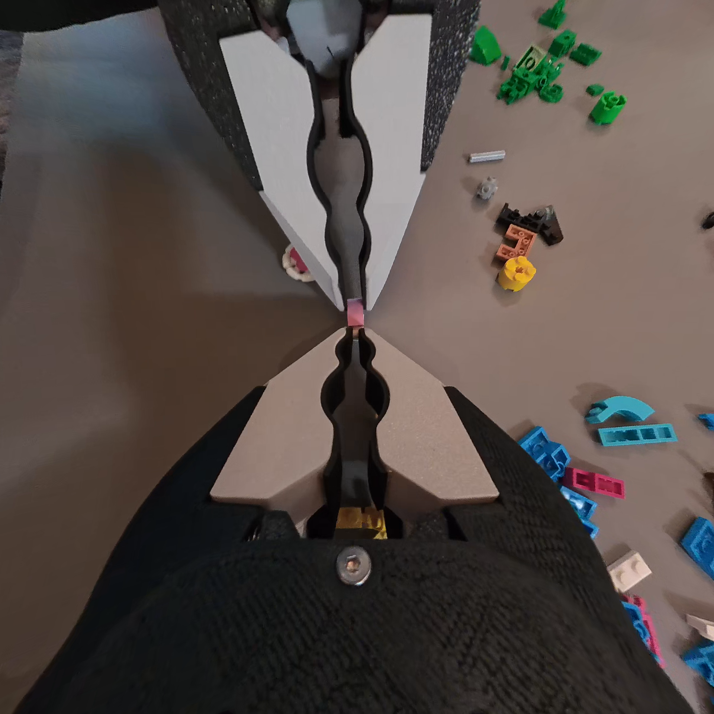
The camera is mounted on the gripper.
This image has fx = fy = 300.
Seen from the camera, point (x=264, y=401) lies at a depth of ninety-one millimetres.
Seen from the camera, point (x=273, y=496) lies at a depth of sixty-four millimetres.
Seen from the camera, point (x=514, y=597) lies at a depth of forty-six millimetres.
Seen from the camera, point (x=248, y=696) lies at a depth of thirty-eight millimetres.
Seen from the camera, point (x=681, y=483) lies at a depth of one hundred thirty-seven millimetres.
Seen from the camera, point (x=572, y=179) lies at a depth of one hundred ninety-three millimetres.
Relative to the camera, point (x=679, y=12) sits at a depth of two hundred forty-one millimetres.
